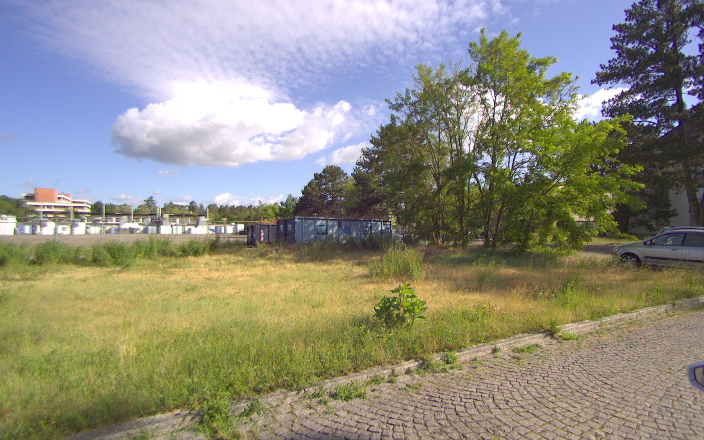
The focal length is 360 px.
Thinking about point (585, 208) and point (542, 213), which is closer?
point (542, 213)

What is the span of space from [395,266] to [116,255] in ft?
31.9

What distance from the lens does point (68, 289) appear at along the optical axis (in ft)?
25.1

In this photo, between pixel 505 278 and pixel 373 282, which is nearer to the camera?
pixel 373 282

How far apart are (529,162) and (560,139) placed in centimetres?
148

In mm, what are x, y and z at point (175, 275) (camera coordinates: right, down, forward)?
(-4997, 1426, 10074)

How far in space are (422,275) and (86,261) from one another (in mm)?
11535

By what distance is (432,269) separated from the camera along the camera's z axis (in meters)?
11.4

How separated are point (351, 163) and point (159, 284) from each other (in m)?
49.7

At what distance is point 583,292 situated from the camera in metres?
7.76

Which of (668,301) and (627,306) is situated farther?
(668,301)

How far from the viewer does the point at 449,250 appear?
1534 centimetres

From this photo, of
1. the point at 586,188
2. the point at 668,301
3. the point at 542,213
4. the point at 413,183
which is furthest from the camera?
the point at 413,183

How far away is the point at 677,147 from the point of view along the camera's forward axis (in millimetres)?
24112

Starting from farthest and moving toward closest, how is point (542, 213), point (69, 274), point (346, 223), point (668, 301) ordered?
point (346, 223), point (542, 213), point (69, 274), point (668, 301)

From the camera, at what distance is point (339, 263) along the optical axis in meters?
13.1

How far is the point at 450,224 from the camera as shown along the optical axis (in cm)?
1834

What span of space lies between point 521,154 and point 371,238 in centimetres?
805

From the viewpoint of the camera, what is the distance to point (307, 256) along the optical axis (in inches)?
580

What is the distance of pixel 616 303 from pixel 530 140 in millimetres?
8991

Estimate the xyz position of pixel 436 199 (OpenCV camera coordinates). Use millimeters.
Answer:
(3989, -1102, 17722)

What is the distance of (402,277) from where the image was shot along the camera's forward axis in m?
9.84

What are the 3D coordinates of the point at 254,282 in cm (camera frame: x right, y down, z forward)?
(-254, 145, 917)
